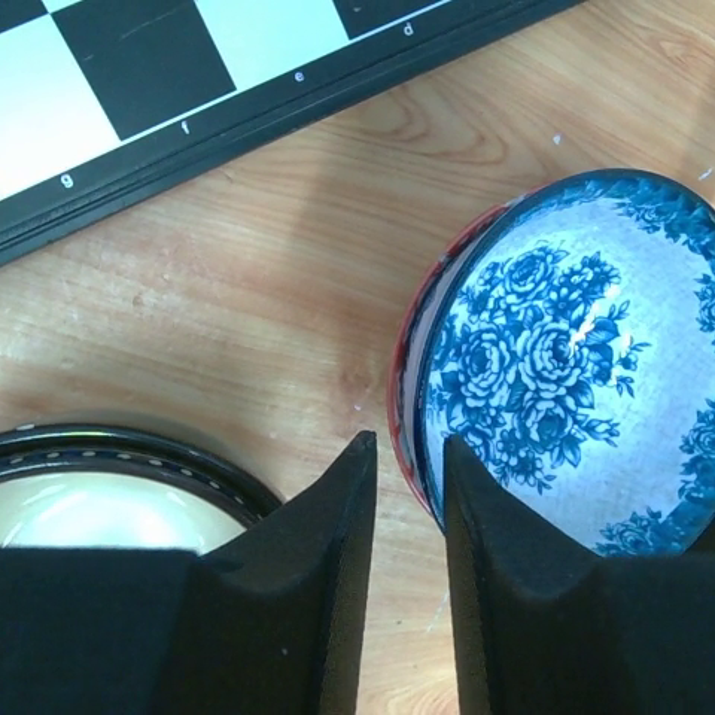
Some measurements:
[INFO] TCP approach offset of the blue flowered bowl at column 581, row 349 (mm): 49
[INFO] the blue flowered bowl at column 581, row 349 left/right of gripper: right
